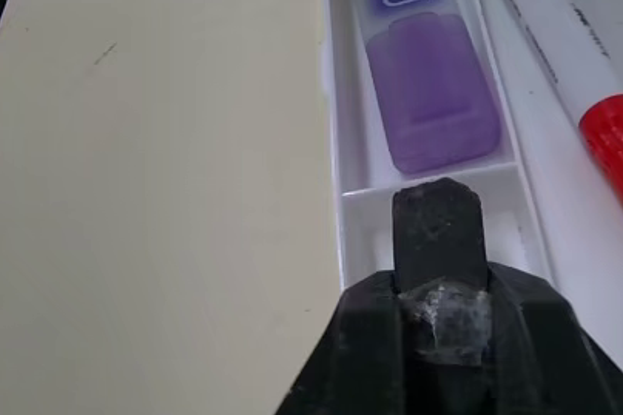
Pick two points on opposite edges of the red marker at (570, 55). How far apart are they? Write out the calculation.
Real size ≈ 1.2 cm
Opposite edges: (547, 69), (595, 42)
Size in pixels = sqrt((595 - 547)^2 + (69 - 42)^2) = 55 px
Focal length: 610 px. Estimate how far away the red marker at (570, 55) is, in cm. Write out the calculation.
Depth = focal length * real size / size in pixels = 610 * 1.2 / 55 = 13.3 cm
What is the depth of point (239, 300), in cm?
13.9
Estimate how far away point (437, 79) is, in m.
0.143
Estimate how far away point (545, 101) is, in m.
0.146
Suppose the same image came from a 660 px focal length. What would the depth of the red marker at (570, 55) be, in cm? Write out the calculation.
Depth = focal length * real size / size in pixels = 660 * 1.2 / 55 = 14.4 cm
